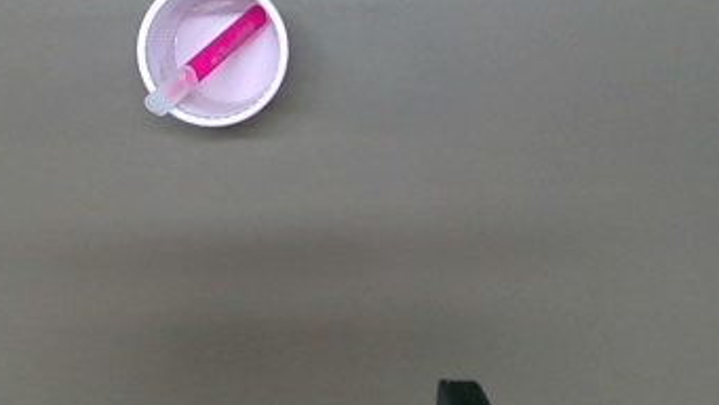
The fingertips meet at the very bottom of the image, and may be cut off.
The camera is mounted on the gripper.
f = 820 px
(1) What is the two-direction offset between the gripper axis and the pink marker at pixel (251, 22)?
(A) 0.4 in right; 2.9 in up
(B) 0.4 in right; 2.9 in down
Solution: (A) 0.4 in right; 2.9 in up
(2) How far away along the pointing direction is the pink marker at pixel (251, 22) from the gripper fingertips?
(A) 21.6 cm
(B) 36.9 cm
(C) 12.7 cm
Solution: (B) 36.9 cm
